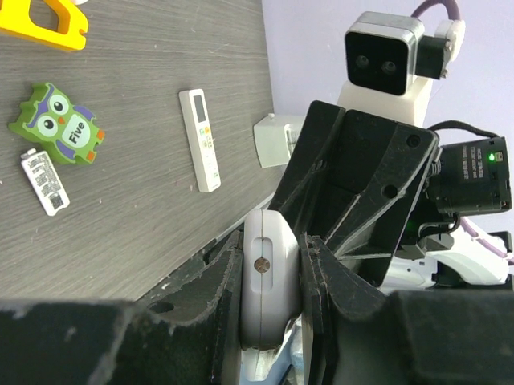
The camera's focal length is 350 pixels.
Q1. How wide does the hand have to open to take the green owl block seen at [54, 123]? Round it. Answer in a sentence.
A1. That'd be about 5 centimeters.

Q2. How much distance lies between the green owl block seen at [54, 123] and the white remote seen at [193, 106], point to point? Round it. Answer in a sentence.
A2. My estimate is 21 centimeters.

